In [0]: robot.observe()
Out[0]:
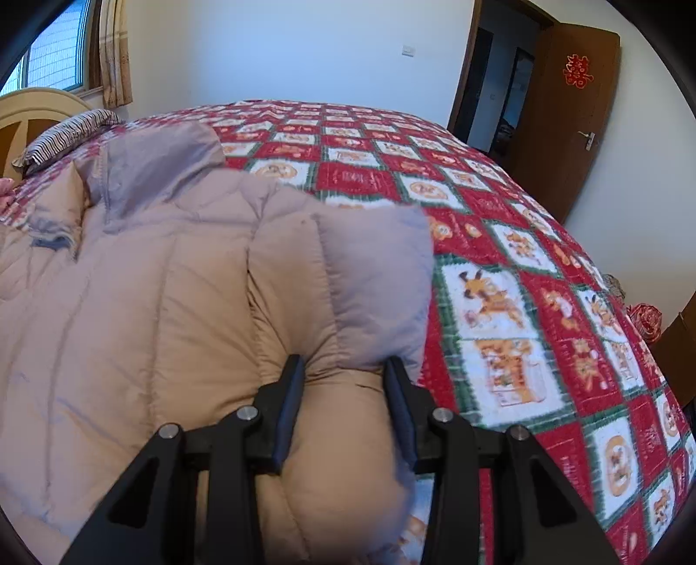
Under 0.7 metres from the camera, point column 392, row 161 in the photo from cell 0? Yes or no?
Yes.
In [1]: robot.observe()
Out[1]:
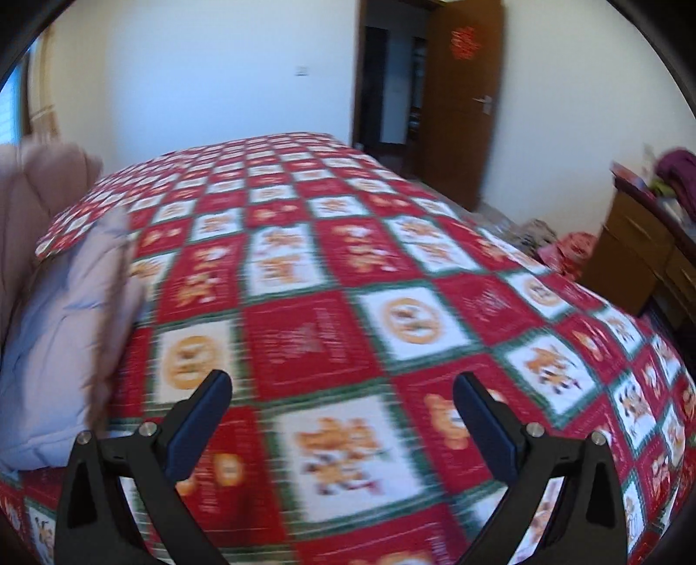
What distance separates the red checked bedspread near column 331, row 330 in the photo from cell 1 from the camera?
0.217 metres.
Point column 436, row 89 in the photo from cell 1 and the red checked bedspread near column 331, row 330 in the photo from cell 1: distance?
2.660 metres.
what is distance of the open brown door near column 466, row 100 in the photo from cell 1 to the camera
1.536 metres.
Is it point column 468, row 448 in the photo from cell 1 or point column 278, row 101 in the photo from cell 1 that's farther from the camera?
Point column 278, row 101 in the photo from cell 1.
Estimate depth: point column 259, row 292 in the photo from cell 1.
0.252 metres.
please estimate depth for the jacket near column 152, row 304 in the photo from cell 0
0.107 metres.
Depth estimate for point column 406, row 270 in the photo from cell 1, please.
0.284 metres.
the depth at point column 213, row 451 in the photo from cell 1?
0.136 metres.
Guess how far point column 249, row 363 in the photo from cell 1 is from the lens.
0.191 metres.
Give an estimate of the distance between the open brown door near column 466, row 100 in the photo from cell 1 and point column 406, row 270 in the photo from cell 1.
2.209 metres.
